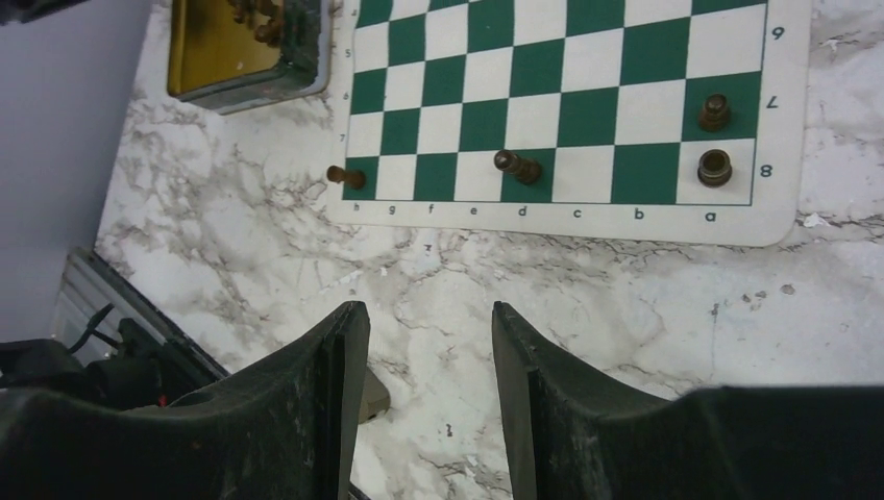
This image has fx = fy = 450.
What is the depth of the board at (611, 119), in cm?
32.0
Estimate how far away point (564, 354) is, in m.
0.096
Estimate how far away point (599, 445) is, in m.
0.048
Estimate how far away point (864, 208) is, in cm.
22.1
